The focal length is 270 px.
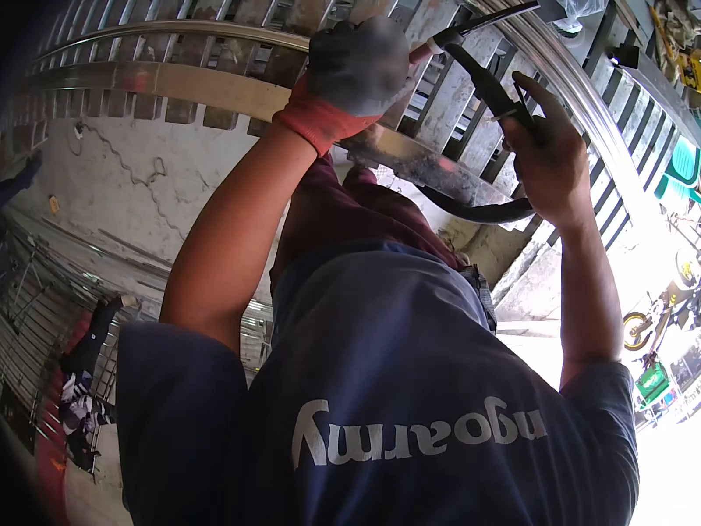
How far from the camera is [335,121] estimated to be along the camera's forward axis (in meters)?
0.25

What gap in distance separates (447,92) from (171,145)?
1340 millimetres

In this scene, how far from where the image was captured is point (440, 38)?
19.7 cm

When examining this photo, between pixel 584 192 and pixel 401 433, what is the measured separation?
0.900 feet

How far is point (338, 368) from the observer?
209mm

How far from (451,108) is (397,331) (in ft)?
1.00

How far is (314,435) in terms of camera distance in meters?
0.15

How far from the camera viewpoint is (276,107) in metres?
0.29

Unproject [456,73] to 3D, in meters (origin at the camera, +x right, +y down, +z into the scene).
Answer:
(0.133, -0.259, 0.277)

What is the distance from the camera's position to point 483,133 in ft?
1.09

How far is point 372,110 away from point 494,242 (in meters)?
1.29

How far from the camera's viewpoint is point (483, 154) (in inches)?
13.87

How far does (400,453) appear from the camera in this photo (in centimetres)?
16.6

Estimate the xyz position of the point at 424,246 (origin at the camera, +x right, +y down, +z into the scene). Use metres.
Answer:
(0.155, -0.035, 0.554)

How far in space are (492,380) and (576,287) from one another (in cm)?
15.0

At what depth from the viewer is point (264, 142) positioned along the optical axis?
0.25 meters

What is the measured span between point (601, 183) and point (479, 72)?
0.41 meters

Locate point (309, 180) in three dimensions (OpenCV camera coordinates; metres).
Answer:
(-0.135, -0.261, 0.831)
